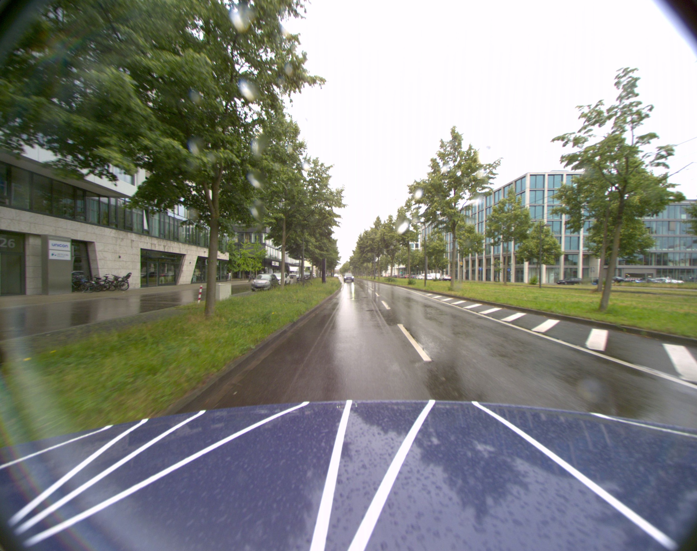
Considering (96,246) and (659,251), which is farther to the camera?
(659,251)

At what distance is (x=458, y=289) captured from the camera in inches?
771

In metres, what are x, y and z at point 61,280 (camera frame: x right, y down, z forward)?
(-16.79, 0.12, 14.26)

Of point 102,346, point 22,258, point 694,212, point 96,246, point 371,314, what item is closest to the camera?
point 102,346

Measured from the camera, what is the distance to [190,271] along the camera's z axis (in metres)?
28.0

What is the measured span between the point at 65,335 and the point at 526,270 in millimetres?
67958

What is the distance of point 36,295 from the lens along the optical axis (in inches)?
545

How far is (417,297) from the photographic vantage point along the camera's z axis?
605 inches

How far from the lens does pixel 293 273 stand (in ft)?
231

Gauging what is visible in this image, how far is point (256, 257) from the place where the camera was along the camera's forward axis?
5434 cm

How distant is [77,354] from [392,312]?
8.55 meters

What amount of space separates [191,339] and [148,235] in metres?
23.3

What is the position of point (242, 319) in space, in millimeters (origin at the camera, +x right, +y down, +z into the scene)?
(-3217, 1229, 7321)

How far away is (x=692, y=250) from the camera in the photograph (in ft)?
177

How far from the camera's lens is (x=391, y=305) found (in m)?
11.8

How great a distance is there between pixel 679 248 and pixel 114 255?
9734 centimetres

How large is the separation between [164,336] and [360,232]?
145ft

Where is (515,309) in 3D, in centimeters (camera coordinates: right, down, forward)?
(636, 120, 940)

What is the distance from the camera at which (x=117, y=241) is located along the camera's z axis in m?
18.6

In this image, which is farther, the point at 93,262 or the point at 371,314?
the point at 93,262

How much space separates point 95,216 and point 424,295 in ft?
78.7

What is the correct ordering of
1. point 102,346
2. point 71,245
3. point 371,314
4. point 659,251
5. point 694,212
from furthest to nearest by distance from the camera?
1. point 659,251
2. point 694,212
3. point 71,245
4. point 371,314
5. point 102,346
